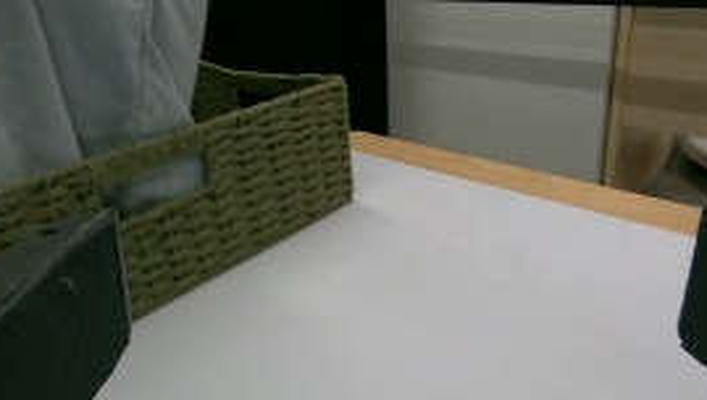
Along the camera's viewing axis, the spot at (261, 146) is 44 centimetres out.
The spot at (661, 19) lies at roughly 132 centimetres from the camera.
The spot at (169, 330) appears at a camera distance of 39 centimetres.
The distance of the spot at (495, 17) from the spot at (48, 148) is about 142 centimetres.
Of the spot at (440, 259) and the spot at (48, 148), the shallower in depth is the spot at (48, 148).
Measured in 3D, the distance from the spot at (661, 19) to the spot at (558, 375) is 127 centimetres.
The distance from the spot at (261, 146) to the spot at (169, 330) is 15 centimetres.
